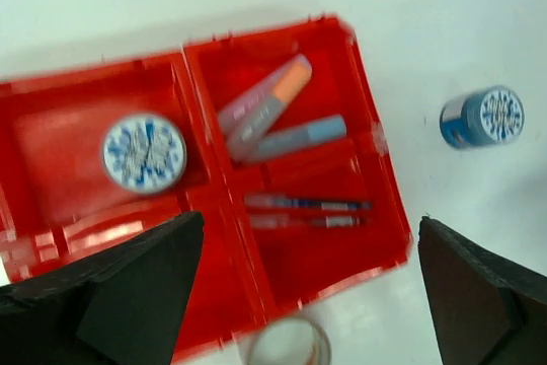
How wide is the loose roll, so I know how far to open the claw (centimetres)? Answer in a sentence.
Answer:
A grasp on the loose roll requires a jaw opening of about 6.1 centimeters.
Tell me how far into the scene the tray sits, measured from the camera. Answer in centimetres. Answer in a sentence.
Answer:
The z-distance from the camera to the tray is 35.3 centimeters.
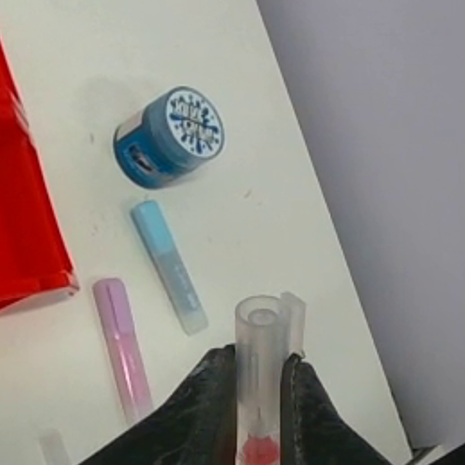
How wide is the blue-patterned round roll, so I know how far to open the claw (centimetres)? Answer in a sentence.
Answer:
A grasp on the blue-patterned round roll requires a jaw opening of about 6.2 centimeters.
Tell me how far into the scene the blue-patterned round roll sits, measured from the camera. Answer in centimetres. Answer in a sentence.
Answer:
The z-distance from the camera to the blue-patterned round roll is 55.2 centimeters.
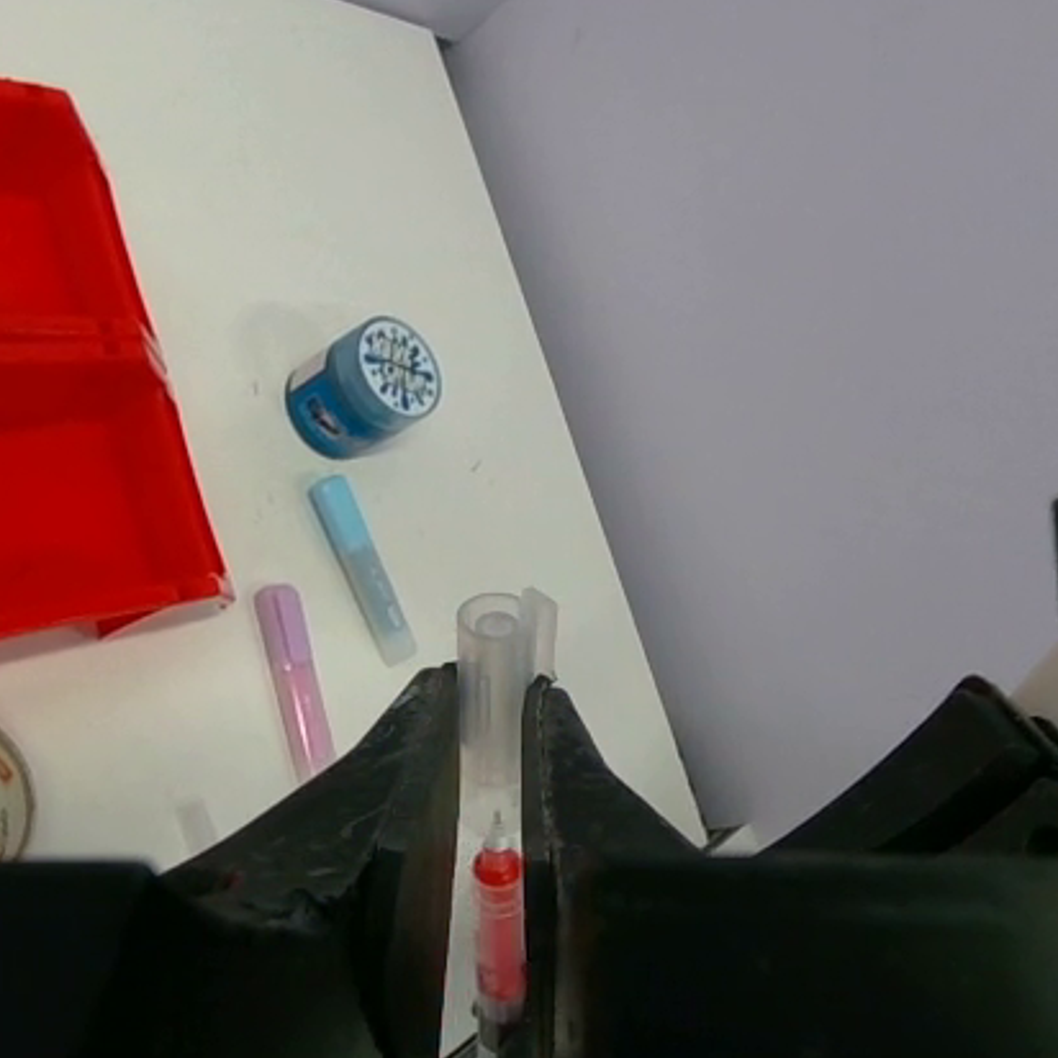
How wide is the blue roll, so I know how far to open the claw (centimetres)? Answer in a sentence.
Answer:
A grasp on the blue roll requires a jaw opening of about 6.0 centimeters.
Tell me how far into the scene the blue roll sits, measured from the camera. Answer in centimetres. Answer in a sentence.
Answer:
The z-distance from the camera to the blue roll is 56.3 centimeters.
